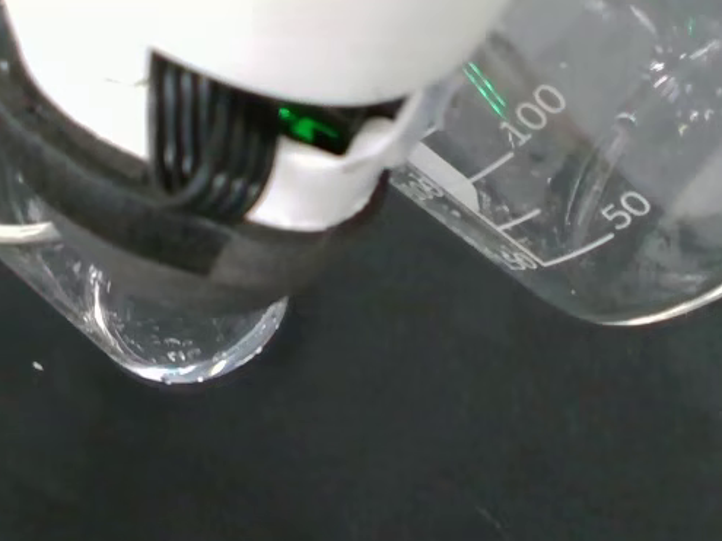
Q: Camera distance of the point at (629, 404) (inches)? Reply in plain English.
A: About 9.7 inches.
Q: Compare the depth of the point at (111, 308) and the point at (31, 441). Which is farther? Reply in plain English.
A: The point at (31, 441) is farther.
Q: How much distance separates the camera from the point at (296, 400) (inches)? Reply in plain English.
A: Around 10.1 inches.
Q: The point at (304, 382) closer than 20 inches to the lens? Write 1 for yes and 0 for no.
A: 1
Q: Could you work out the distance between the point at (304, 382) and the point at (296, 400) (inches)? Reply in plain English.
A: The distance is about 0.2 inches.
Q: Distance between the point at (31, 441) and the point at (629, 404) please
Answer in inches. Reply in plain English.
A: I get 6.8 inches.
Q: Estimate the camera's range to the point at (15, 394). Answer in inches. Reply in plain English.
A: Depth: 10.6 inches.
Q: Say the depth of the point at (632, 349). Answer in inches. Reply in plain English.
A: It's 9.9 inches away.
